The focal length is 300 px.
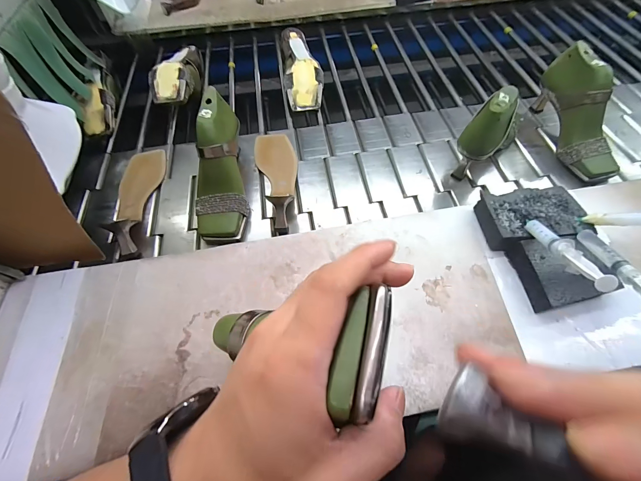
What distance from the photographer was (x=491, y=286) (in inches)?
15.39

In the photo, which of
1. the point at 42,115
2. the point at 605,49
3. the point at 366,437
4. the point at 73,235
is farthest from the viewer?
the point at 605,49

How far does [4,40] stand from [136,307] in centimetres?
45.8

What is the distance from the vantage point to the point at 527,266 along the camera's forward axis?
1.237 feet

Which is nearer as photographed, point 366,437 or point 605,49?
point 366,437

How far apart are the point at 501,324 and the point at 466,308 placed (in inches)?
1.65

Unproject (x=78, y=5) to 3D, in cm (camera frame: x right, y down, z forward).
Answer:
(-57.2, -55.6, 71.1)

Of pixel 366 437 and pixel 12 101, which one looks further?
pixel 12 101

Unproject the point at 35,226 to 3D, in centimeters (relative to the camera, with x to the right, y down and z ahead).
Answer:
(-39.6, -2.0, 41.8)

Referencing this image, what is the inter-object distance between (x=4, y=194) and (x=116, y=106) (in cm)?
35.5

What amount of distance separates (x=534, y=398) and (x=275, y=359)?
0.10 m

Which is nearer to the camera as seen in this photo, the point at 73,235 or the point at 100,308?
the point at 100,308

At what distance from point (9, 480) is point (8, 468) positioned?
0.46 inches

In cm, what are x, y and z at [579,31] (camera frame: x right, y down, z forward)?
(73.8, -59.3, 85.4)

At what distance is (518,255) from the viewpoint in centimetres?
39.0

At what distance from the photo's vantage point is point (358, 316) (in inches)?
5.94

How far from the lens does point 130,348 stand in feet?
1.18

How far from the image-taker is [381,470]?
0.446 feet

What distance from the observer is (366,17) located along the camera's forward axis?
872 millimetres

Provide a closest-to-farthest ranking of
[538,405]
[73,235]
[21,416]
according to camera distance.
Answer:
1. [538,405]
2. [21,416]
3. [73,235]

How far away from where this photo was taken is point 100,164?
0.59 meters

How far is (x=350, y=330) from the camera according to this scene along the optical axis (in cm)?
14.7

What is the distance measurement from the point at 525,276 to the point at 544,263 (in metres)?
0.03
